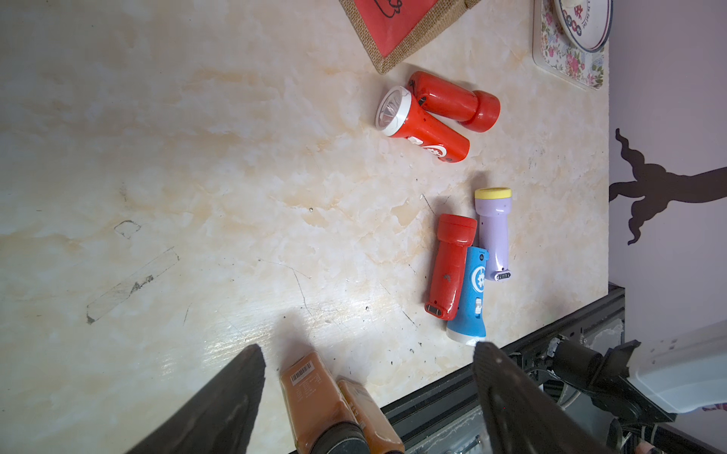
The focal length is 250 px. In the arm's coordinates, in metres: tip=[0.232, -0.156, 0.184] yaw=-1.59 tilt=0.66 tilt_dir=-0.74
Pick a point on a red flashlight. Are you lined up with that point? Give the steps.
Red flashlight: pixel (458, 227)
Going straight down, the gripper lands at: (287, 274)
Offset right in the image ≈ 0.191 m
Offset up in the image ≈ 0.040 m
Image right, in the arm's axes = (cos(yaw), sin(yaw)) = (cos(-1.59), sin(-1.59)) = (-0.019, -1.000)
Image up, in the arm's axes = (-sin(yaw), cos(yaw)) = (1.000, -0.019)
Move = offset right × image right + offset up × image up = 0.191 × (-0.019, -1.000) + 0.040 × (1.000, -0.019) = (0.036, -0.192) m
New position = tip + move = (0.232, -0.156) + (0.036, -0.192) = (0.268, -0.348) m
Distance to move = √(0.036² + (-0.192)²) = 0.195 m
Lined up (within 0.02 m)? 0.195 ≥ 0.02, so no
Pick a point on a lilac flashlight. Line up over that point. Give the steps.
Lilac flashlight: pixel (493, 199)
Going straight down, the gripper lands at: (287, 274)
Offset right in the image ≈ 0.257 m
Offset up in the image ≈ 0.074 m
Image right, in the arm's axes = (cos(yaw), sin(yaw)) = (cos(-1.59), sin(-1.59)) = (-0.019, -1.000)
Image up, in the arm's axes = (-sin(yaw), cos(yaw)) = (1.000, -0.019)
Move = offset right × image right + offset up × image up = 0.257 × (-0.019, -1.000) + 0.074 × (1.000, -0.019) = (0.069, -0.258) m
New position = tip + move = (0.232, -0.156) + (0.069, -0.258) = (0.301, -0.414) m
Distance to move = √(0.069² + (-0.258)²) = 0.267 m
Lined up already (within 0.02 m)? 0.267 ≥ 0.02, so no
